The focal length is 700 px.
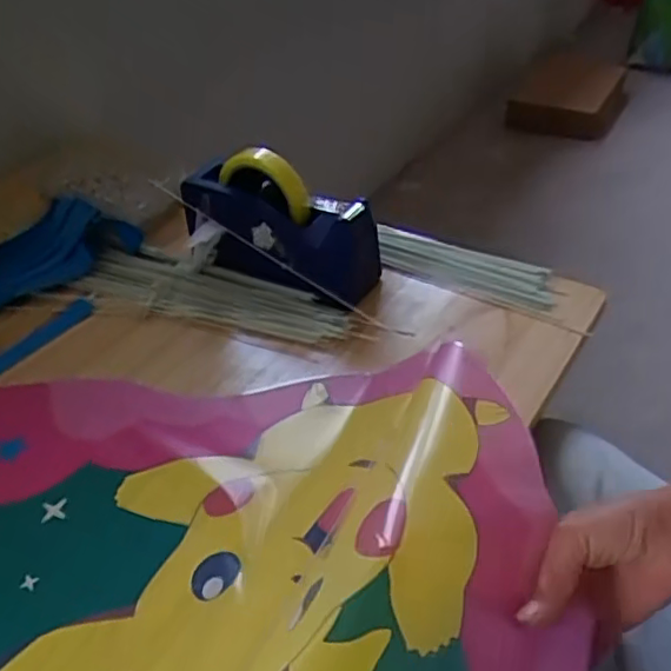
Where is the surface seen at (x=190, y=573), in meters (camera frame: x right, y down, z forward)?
(-0.102, 0.167, 0.489)

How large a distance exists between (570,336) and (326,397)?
23.1 cm

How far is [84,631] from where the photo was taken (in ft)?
1.523

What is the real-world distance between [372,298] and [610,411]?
0.758 m

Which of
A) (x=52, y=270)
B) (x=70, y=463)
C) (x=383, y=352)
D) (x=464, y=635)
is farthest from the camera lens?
(x=52, y=270)

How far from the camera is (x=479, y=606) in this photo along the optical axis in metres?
0.417

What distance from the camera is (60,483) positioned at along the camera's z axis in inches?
22.04

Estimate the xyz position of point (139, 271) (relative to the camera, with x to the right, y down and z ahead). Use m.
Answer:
(-0.213, -0.070, 0.760)

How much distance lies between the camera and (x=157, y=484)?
0.547 m

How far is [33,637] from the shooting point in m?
0.467

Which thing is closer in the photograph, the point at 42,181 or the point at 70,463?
the point at 70,463

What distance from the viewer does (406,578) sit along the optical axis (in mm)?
407

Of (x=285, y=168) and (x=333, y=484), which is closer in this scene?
(x=333, y=484)

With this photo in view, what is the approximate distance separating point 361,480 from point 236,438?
133 mm

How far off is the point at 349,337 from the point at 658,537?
0.318 meters

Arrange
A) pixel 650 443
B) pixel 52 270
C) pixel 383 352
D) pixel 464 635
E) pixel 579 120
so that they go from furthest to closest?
pixel 579 120 → pixel 650 443 → pixel 52 270 → pixel 383 352 → pixel 464 635

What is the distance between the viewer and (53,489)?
554 millimetres

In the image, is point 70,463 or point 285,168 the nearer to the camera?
point 70,463

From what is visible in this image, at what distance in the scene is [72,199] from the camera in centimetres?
81.3

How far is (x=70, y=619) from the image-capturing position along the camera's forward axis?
18.66 inches

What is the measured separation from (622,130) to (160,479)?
59.09 inches

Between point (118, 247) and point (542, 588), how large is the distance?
1.906 feet

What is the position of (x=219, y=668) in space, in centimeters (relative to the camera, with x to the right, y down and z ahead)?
(-7.1, 20.4, 42.9)
